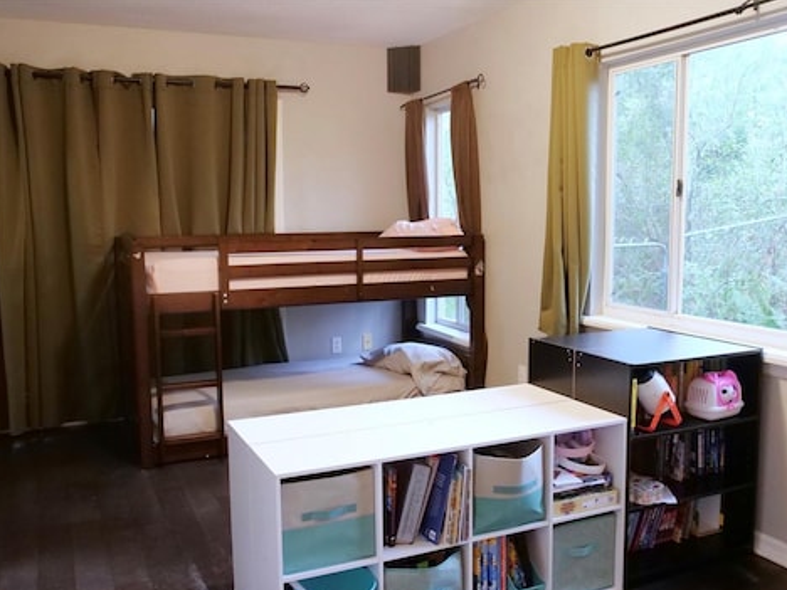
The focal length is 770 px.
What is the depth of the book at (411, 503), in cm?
222.1
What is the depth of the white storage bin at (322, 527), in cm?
209.0
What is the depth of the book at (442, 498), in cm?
223.4
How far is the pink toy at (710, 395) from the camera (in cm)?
262.3
